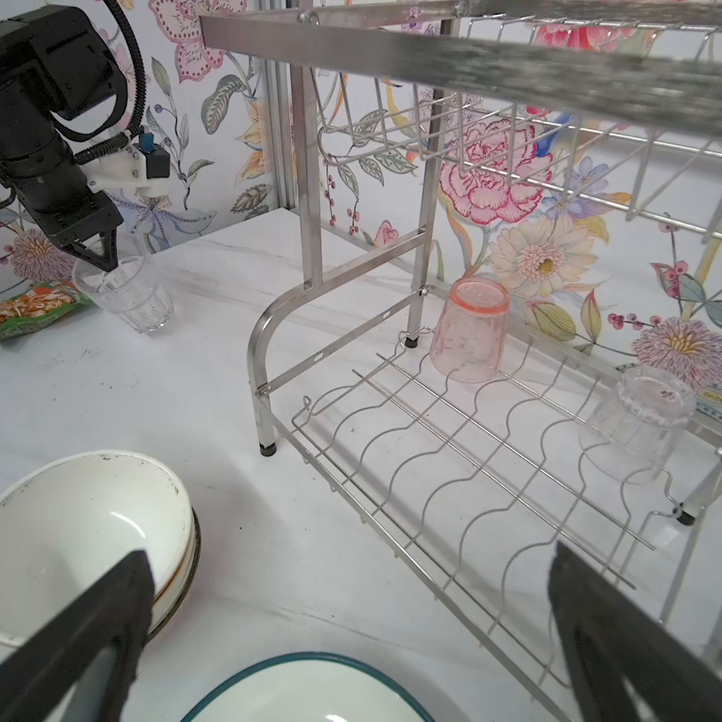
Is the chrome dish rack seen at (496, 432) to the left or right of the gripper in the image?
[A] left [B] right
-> [B] right
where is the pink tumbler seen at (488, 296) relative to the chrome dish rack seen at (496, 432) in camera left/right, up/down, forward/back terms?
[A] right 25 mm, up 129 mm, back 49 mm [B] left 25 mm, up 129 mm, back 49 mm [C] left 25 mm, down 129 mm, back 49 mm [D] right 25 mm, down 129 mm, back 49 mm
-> [B] left 25 mm, up 129 mm, back 49 mm
